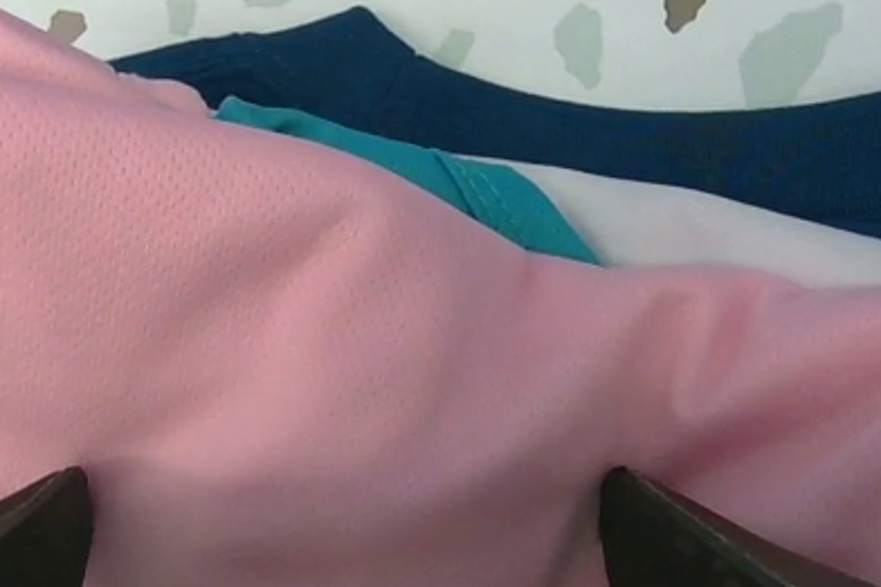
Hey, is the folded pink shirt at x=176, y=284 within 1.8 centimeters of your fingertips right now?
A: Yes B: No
B
